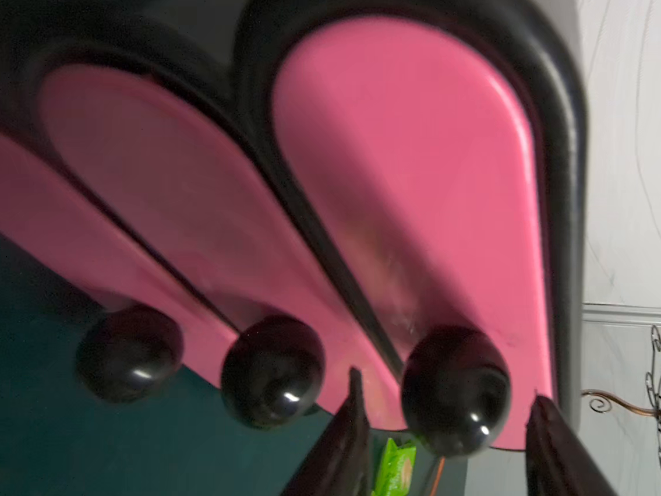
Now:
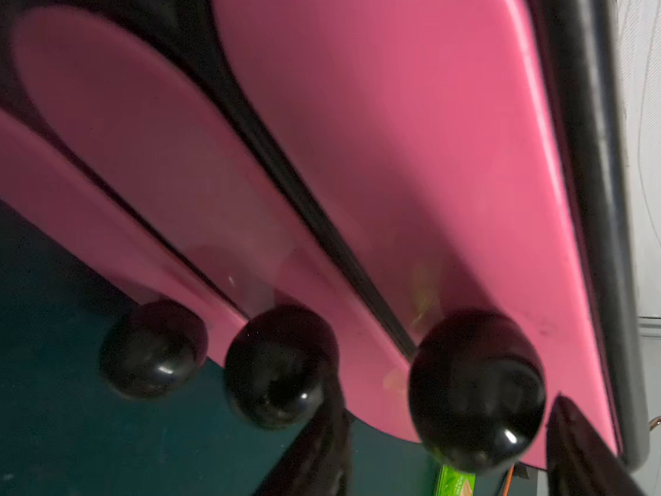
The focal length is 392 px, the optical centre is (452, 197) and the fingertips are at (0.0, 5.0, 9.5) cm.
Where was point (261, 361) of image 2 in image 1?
[258, 368]
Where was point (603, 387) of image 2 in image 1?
[550, 383]
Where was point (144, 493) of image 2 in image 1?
[107, 490]
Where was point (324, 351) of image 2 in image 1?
[315, 358]
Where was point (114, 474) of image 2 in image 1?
[77, 473]
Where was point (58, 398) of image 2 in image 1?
[21, 403]
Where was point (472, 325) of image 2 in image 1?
[454, 341]
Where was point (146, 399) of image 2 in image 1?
[121, 403]
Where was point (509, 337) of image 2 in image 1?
[485, 349]
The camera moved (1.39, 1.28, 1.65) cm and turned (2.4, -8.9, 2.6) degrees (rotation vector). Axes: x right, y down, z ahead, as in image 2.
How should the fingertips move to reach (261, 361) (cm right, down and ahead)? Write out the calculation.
Same point in image 1: (258, 368)
Lens distortion: small
With the camera's turn undone = (258, 368) rotated by (-2.4, 8.9, -2.6) degrees = (334, 384)
Parallax in x = 334 - 261 = 73 px
Pixels from centre = 334 - 452 = -118 px
Depth = (focal length × move right - pixels from centre × move ahead) / parallax = (392 × 1.39 - (-118) × 1.65) / 73 = (544.88 - (-194.7)) / 73 = 739.58 / 73 = 10.1 cm
Right of the camera ≈ -4.9 cm
Down from the camera ≈ 4.0 cm
Offset = (right, down, depth) - fingertips = (-4.9, 4.0, 10.1) - (0.0, 5.0, 9.5) = (-4.9, -1.0, 0.6) cm
Between the fingers? maybe
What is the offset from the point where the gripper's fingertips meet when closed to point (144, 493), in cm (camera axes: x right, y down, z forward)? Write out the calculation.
Same point in image 1: (107, 490)
Lens distortion: small
With the camera's turn undone = (107, 490) rotated by (-2.4, 8.9, -2.6) degrees = (207, 495)
Parallax in x = 207 - 144 = 63 px
Pixels from centre = 207 - 452 = -245 px
Depth = (focal length × move right - pixels from centre × move ahead) / parallax = (392 × 1.39 - (-245) × 1.65) / 63 = (544.88 - (-404.25)) / 63 = 949.13 / 63 = 15.1 cm
Right of the camera ≈ -11.9 cm
Down from the camera ≈ 10.8 cm
Offset = (right, down, depth) - fingertips = (-11.9, 10.8, 15.1) - (0.0, 5.0, 9.5) = (-11.9, 5.8, 5.6) cm
Between the fingers? no
